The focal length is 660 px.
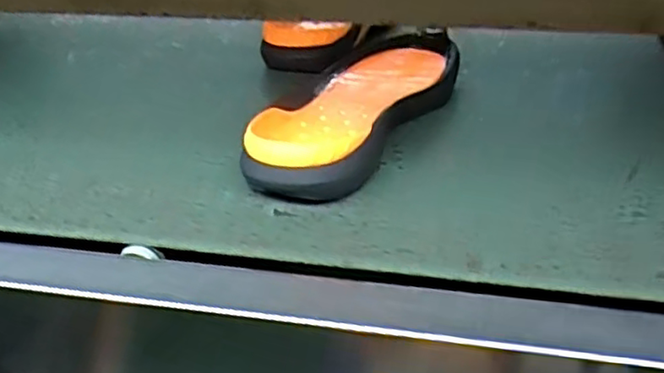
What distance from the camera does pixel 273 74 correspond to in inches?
27.34

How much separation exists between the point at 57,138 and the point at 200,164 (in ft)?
0.50

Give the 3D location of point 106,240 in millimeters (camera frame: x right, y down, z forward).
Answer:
(-159, 38, 463)

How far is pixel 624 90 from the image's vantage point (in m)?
0.62

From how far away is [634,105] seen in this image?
601mm

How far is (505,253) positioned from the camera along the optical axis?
43.3 cm

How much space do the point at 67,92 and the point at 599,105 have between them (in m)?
0.52

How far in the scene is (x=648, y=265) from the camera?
41.4 centimetres

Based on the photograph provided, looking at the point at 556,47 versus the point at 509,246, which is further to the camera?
the point at 556,47

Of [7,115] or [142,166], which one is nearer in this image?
[142,166]

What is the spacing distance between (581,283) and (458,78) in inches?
11.84

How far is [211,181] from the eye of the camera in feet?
1.71

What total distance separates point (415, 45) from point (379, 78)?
0.277 feet

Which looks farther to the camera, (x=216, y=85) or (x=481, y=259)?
(x=216, y=85)

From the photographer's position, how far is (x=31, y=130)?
0.61 meters

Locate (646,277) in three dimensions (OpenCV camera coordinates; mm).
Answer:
(193, 56, 404)

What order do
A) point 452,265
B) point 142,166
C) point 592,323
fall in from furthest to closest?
point 142,166 → point 452,265 → point 592,323

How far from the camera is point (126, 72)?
2.346 feet

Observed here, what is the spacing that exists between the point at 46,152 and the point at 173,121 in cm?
11.3

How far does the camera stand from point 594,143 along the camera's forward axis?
1.823ft

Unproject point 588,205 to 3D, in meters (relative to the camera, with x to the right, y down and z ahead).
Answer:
(0.188, 0.014, 0.481)

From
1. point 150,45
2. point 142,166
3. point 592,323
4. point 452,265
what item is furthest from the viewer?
point 150,45

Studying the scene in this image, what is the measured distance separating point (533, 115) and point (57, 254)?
1.358 feet
